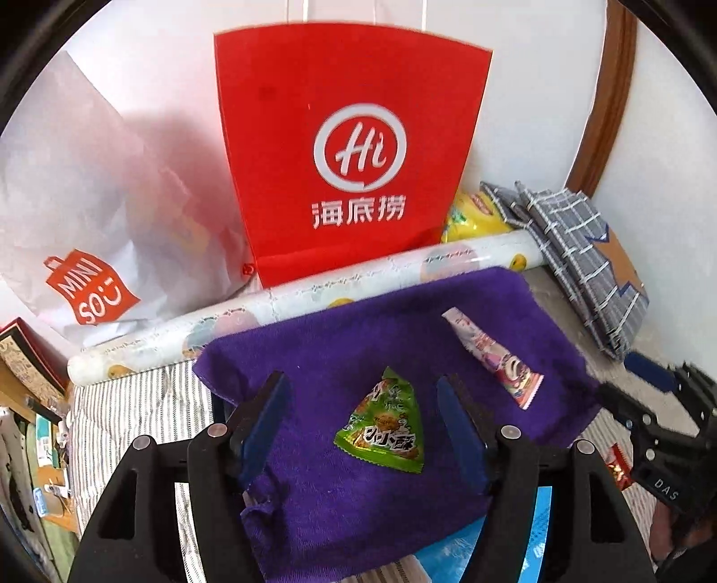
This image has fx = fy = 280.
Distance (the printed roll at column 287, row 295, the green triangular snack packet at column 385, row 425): 14.1 cm
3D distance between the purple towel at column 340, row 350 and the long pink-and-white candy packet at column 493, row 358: 14.5 cm
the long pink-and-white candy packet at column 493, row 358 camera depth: 23.6 cm
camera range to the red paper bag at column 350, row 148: 20.9 cm
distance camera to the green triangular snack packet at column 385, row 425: 18.0 cm
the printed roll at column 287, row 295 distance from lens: 24.4 cm
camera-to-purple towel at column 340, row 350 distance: 25.6 cm
